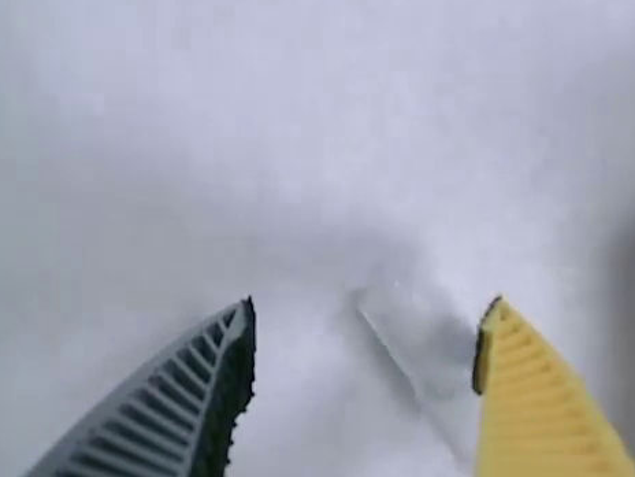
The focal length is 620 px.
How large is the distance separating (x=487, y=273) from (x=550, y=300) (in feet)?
0.050

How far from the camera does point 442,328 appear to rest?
140 mm

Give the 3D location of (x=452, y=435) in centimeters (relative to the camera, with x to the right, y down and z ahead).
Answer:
(3.1, 4.6, 14.6)

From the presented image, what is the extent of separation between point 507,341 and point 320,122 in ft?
0.190

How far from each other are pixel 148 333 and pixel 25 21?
71mm

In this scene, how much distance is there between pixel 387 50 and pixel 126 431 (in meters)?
0.088

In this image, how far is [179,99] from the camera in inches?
5.09

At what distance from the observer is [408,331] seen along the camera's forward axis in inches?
5.53

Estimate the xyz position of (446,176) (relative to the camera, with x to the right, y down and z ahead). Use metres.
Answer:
(0.028, -0.014, 0.134)

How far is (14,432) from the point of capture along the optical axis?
0.473ft

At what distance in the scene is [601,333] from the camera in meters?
0.140

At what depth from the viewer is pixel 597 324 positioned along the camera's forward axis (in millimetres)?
140

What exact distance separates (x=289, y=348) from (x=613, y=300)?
7.3 cm

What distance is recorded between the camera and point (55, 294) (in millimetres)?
138

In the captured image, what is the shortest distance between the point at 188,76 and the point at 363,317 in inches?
2.56

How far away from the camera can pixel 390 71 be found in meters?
0.129

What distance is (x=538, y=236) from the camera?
0.136m

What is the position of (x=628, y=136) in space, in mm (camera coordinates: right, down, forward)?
(66, -22, 131)
